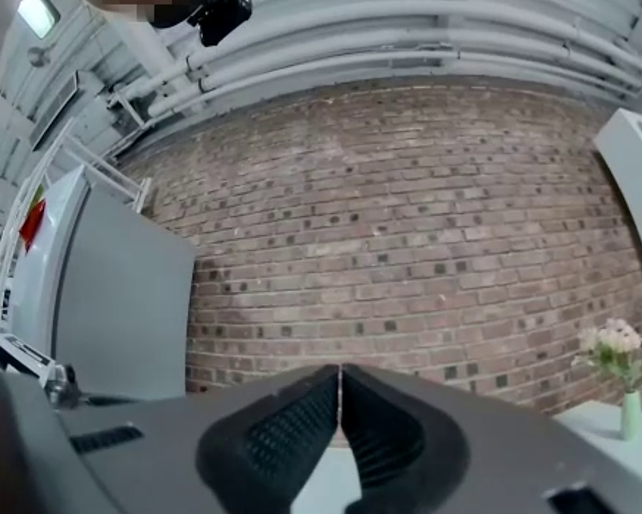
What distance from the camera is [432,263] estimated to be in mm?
728

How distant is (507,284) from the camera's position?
24.91 inches

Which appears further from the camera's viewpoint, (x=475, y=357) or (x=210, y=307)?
(x=210, y=307)

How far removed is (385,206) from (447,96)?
0.855 metres

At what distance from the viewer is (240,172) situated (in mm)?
1090

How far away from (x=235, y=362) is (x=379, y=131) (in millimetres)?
1201

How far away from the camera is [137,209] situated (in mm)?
1129

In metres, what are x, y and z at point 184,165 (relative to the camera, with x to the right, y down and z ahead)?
(-0.882, -0.575, 1.257)

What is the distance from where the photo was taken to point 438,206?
2.579 feet

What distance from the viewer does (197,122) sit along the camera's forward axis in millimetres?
1411

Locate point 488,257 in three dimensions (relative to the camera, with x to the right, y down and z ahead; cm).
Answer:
(60.7, 0.6, 67.9)

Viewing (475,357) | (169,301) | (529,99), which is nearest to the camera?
(475,357)

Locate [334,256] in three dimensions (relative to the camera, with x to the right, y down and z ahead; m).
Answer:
(0.049, -0.003, 0.826)

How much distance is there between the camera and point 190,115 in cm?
148.7

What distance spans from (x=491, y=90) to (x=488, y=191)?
0.843 metres

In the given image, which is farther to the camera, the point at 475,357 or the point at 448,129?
the point at 448,129

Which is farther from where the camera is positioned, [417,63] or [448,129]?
[417,63]

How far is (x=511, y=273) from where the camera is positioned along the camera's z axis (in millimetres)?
637

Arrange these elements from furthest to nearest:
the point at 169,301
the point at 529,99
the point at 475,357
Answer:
the point at 529,99 → the point at 169,301 → the point at 475,357

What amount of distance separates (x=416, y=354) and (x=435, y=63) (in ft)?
5.613

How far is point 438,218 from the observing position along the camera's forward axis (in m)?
0.772

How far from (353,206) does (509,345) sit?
775 millimetres

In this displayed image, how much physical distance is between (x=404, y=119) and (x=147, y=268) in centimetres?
128.5
